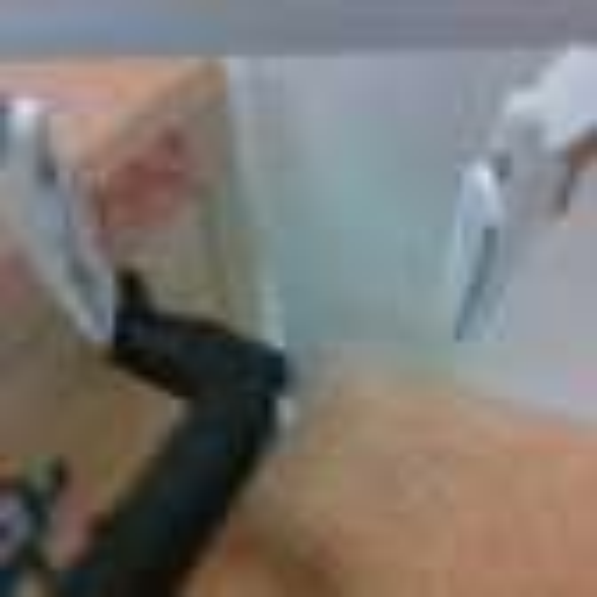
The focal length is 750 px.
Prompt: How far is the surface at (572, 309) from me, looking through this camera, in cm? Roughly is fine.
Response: Around 41 centimetres

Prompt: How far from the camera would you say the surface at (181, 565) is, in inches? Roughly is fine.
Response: Around 9 inches

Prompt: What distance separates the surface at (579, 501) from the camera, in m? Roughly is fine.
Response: Around 0.40 metres

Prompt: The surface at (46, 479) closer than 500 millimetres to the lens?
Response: Yes

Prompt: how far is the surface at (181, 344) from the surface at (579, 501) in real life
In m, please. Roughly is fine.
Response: Around 0.24 metres

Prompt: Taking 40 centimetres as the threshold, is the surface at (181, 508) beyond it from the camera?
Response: No

